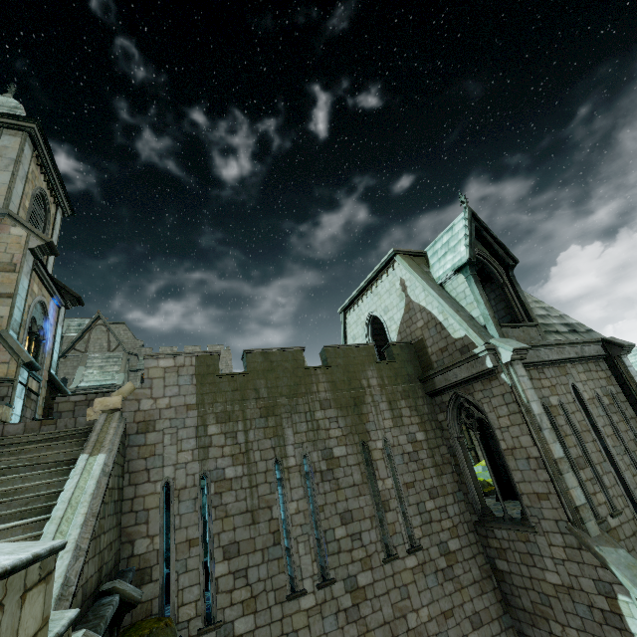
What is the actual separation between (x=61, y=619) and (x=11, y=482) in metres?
4.64

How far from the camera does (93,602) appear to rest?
5.45m

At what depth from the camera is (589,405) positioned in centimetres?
1180

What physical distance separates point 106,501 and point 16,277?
9272 mm

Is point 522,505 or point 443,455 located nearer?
point 522,505

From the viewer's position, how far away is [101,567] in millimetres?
6020

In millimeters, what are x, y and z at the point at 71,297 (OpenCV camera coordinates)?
(-11940, -1033, 15375)

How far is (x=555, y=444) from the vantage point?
962 cm

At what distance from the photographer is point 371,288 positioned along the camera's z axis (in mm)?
17578

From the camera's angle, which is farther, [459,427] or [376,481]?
[459,427]

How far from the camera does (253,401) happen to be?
35.6ft

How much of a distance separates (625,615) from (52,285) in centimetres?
2162

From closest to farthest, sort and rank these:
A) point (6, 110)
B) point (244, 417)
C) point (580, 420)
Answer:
point (244, 417) < point (580, 420) < point (6, 110)

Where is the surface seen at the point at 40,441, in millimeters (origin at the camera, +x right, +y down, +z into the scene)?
(-6988, 3088, 8000)

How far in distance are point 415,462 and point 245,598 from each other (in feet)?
22.8

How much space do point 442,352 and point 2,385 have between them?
15.0m

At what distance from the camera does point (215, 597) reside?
8250 mm

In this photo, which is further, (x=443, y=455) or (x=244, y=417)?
(x=443, y=455)

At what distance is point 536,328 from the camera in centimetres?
1241

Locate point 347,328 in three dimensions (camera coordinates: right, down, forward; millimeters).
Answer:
(1854, 660, 20109)

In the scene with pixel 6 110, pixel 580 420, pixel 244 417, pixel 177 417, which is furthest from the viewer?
pixel 6 110

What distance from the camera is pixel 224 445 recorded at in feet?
32.6

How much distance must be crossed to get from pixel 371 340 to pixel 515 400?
8487mm
